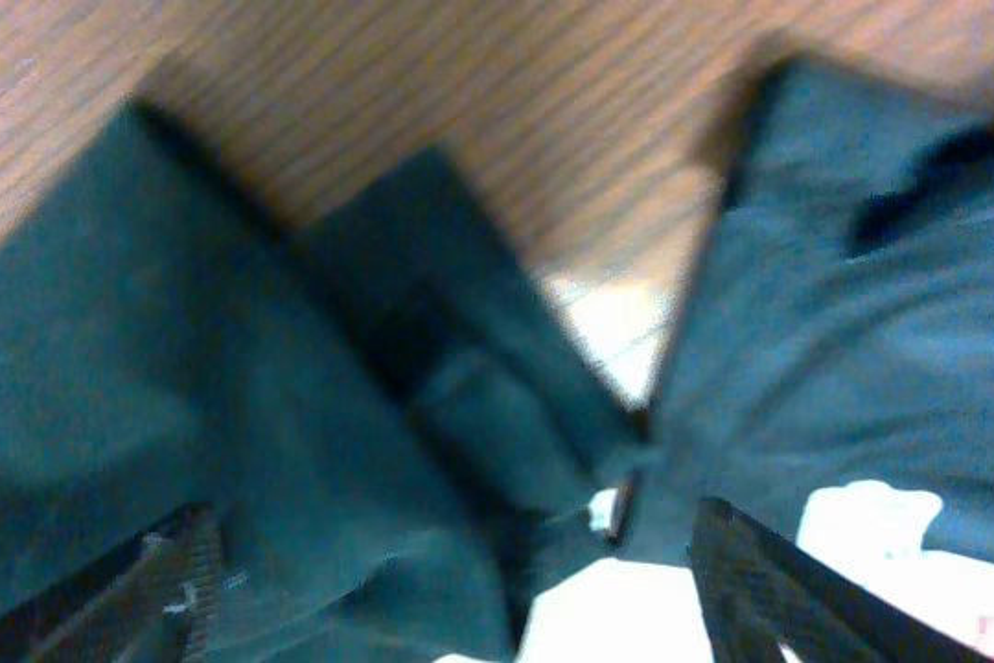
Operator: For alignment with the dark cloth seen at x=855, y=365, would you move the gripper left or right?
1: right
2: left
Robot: 1
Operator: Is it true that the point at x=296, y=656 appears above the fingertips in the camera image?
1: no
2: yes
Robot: 1
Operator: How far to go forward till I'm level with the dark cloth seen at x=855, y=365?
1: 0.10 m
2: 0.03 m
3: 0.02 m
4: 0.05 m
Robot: 4
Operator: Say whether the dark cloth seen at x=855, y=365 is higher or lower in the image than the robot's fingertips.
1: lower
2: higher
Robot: 2
